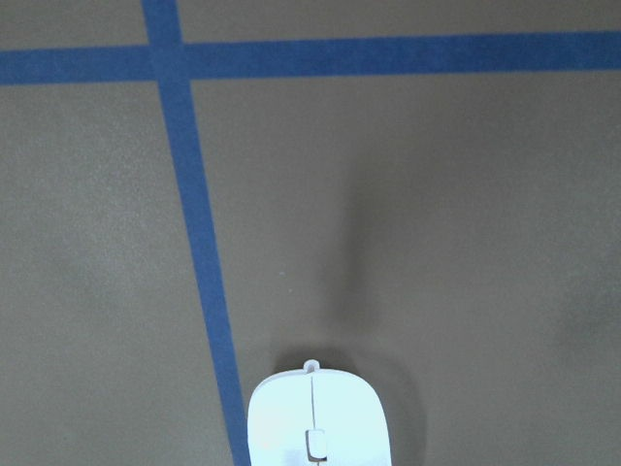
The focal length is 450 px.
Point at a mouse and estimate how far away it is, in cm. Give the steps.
Pixel: (313, 415)
Edges: (248, 412), (383, 412)
Span in the image = 383 - 248 = 135 px
Physical span ~ 5.2 cm
Distance from the camera = focal length * physical span / span in the image = 450 * 5.2 / 135 = 17.3 cm
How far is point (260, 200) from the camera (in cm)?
15.4
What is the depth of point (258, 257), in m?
0.164
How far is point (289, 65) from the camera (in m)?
0.132
